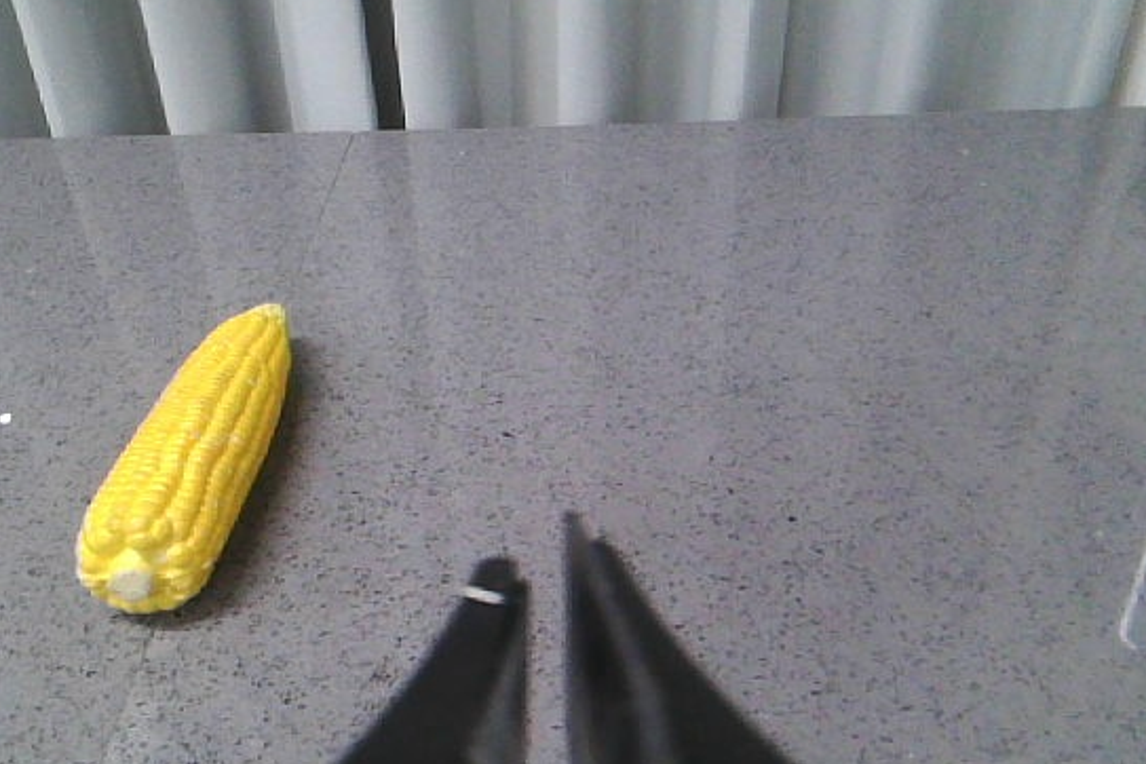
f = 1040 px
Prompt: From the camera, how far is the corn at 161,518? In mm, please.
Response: 354 mm, roughly.

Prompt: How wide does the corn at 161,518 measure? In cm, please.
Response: Probably around 4.5 cm.

